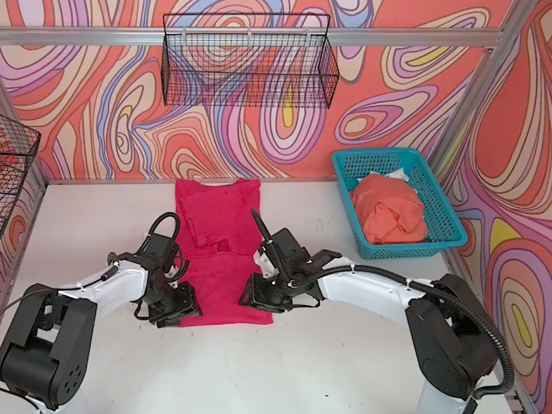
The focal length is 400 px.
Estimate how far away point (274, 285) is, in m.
0.80
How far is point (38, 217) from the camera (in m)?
1.16
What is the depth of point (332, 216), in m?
1.15
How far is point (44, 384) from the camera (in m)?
0.47
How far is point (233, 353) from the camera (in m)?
0.90
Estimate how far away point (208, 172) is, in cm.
127.0
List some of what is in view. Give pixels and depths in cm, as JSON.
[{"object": "teal plastic basket", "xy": [348, 167], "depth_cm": 120.6}, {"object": "coral orange t shirt", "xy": [390, 211], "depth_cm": 107.1}]
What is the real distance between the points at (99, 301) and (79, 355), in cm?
7.9
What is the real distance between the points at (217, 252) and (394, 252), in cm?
44.8
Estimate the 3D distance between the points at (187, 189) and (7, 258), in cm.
52.5
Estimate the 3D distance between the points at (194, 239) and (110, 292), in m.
0.51
